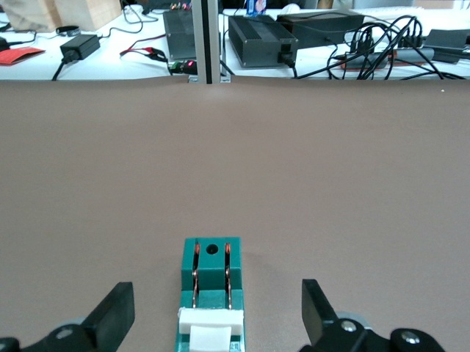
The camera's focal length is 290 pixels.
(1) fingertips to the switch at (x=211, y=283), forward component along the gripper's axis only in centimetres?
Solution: 2.8
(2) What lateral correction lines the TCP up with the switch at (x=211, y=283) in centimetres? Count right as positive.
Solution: -0.7
